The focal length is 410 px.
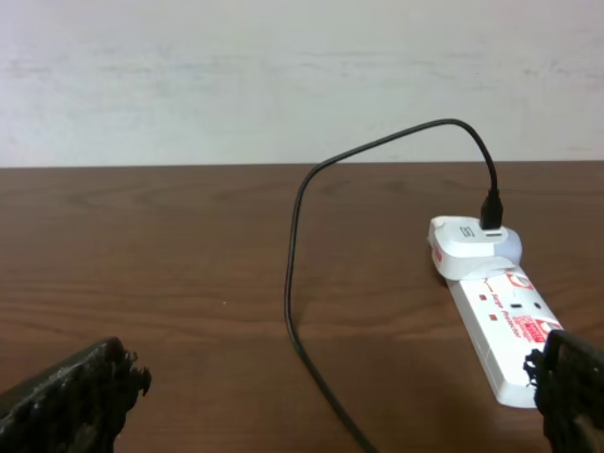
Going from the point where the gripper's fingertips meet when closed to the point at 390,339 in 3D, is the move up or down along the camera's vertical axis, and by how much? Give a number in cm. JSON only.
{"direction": "down", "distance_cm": 5.3}

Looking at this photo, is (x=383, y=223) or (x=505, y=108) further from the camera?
(x=505, y=108)

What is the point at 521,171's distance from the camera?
57.8cm

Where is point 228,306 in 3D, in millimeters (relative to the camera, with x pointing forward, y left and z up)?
(355, 62, -69)

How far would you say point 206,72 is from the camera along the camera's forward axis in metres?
0.558

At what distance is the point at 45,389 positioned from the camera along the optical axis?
0.244 feet

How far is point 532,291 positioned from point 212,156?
46.9 cm

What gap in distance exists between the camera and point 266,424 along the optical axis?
257 millimetres

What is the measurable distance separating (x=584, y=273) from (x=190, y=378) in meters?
0.364

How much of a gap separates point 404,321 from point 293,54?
0.384 metres

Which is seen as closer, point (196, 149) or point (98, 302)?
point (98, 302)

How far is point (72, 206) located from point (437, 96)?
0.506 metres

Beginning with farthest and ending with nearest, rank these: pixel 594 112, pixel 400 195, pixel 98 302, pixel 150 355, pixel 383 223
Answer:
pixel 594 112
pixel 400 195
pixel 383 223
pixel 98 302
pixel 150 355

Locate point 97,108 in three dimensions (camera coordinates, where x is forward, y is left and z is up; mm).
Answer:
(588, 286, 166)

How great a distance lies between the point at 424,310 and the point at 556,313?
11.1cm

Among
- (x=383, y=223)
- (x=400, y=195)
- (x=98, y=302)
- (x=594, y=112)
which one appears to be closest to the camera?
(x=98, y=302)

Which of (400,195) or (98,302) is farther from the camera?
(400,195)

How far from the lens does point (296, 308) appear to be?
1.142ft

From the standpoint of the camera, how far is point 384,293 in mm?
359

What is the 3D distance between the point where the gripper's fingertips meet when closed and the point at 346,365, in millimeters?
211

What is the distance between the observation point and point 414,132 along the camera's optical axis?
581 millimetres

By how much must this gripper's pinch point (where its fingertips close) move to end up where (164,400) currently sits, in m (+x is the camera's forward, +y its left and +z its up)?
(0.182, 0.097, -0.082)

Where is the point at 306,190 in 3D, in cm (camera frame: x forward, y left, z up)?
(54.2, -0.7, 4.7)

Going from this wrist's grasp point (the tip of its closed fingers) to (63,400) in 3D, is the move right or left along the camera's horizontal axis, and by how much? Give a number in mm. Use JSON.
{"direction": "left", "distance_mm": 49}

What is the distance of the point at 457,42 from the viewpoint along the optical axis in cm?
52.5

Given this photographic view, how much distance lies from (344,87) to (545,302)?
37.2 cm

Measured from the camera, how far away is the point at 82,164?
2.084ft
